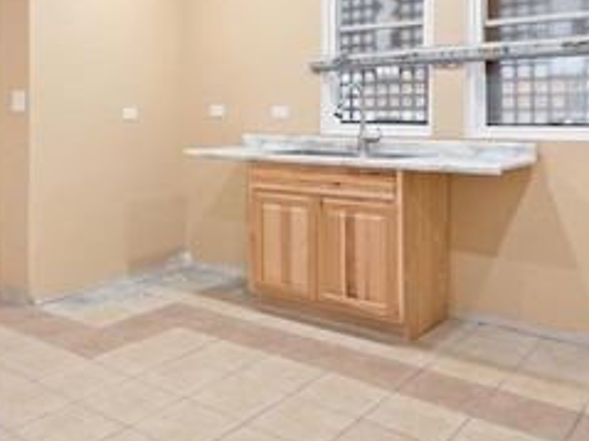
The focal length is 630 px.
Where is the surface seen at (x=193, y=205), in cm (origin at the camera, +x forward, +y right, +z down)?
(538, -89, -15)

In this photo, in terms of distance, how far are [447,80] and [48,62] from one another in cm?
265

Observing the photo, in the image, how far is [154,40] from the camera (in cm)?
492

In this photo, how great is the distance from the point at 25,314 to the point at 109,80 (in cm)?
177

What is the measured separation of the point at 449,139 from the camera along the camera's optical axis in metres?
4.18

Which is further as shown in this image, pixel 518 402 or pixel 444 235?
pixel 444 235

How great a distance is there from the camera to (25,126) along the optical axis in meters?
4.02

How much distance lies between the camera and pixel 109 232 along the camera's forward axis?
4.71 meters

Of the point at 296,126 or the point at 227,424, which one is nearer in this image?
the point at 227,424

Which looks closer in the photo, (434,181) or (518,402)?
(518,402)

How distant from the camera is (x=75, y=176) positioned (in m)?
4.38

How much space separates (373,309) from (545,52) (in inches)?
69.1

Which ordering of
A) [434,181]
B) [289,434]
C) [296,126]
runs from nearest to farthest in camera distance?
[289,434] → [434,181] → [296,126]

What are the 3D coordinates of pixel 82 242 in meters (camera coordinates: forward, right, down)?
(4.50, -1.55, 0.15)

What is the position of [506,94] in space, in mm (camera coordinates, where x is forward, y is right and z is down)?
(4059, 1269, -805)

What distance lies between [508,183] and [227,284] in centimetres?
210

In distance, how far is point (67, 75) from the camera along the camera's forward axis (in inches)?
166

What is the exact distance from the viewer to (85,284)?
4.56 meters

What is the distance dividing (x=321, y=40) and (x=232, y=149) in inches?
40.8

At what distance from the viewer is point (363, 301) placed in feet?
12.8

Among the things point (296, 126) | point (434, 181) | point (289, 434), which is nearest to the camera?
point (289, 434)

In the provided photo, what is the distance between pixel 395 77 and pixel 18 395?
10.0 ft

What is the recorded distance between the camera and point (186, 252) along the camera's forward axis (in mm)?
5465
